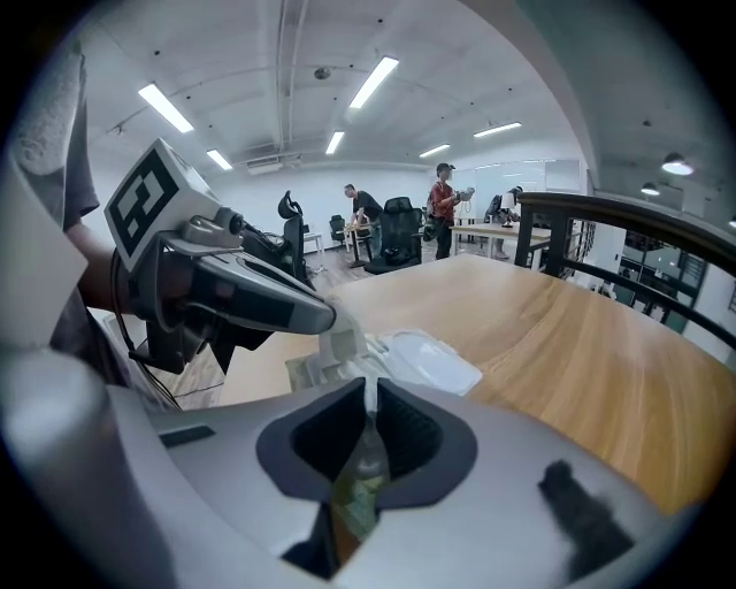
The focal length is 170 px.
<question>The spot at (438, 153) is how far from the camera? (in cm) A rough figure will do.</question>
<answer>It's 444 cm away.</answer>
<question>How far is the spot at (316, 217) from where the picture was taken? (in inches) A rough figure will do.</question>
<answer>I'd say 193 in.</answer>
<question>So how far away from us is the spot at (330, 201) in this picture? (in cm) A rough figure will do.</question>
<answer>About 490 cm from the camera.</answer>
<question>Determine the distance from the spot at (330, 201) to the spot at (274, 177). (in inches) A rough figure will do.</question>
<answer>About 72 in, straight-line.</answer>
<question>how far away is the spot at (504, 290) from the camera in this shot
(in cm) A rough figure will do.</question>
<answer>I'd say 35 cm.</answer>
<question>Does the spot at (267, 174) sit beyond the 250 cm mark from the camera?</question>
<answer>yes</answer>
